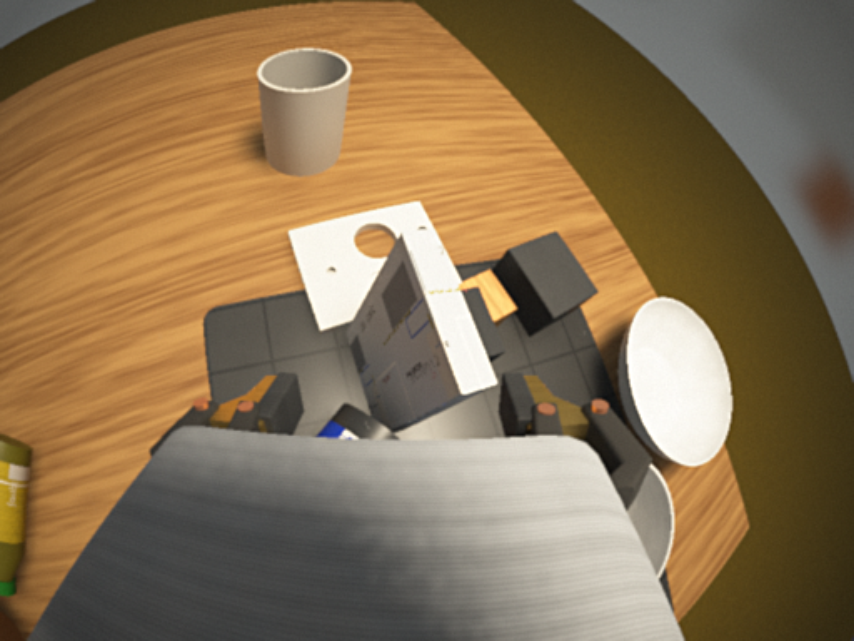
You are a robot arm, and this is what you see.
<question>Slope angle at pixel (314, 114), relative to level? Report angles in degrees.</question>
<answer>90</answer>
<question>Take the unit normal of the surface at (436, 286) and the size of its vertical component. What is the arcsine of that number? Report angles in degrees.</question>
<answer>80</answer>
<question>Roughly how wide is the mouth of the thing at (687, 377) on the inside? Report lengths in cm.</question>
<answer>16.6</answer>
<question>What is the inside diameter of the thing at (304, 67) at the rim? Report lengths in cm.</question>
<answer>7.8</answer>
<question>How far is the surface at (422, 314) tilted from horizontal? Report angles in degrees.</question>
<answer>79</answer>
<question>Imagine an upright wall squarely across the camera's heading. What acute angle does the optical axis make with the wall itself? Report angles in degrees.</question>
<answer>27</answer>
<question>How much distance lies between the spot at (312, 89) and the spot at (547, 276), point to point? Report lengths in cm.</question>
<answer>25.2</answer>
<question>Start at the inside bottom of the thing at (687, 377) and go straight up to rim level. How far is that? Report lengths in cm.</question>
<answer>4.9</answer>
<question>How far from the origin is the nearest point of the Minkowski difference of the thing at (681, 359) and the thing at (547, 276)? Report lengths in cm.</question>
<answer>4.2</answer>
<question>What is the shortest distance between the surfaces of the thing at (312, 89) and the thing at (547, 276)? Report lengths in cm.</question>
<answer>19.4</answer>
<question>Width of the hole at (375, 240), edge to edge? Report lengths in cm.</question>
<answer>3.9</answer>
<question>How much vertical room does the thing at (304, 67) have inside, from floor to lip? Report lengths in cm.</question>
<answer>9.9</answer>
